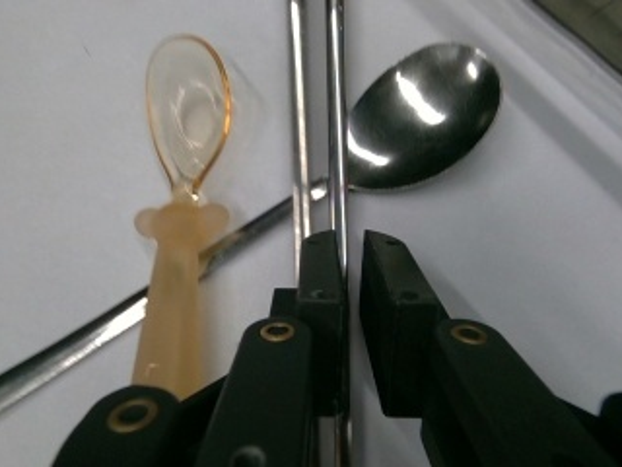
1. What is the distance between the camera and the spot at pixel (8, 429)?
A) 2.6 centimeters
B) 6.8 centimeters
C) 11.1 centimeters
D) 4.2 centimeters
C
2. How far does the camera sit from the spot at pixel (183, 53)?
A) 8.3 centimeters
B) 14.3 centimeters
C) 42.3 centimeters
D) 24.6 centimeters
B
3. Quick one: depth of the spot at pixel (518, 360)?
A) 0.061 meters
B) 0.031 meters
A
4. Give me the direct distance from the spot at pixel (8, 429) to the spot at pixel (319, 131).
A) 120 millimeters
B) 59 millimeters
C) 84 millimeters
A
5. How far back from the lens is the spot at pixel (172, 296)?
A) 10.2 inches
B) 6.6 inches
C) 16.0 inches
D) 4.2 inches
D
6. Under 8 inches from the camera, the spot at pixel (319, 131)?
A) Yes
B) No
A
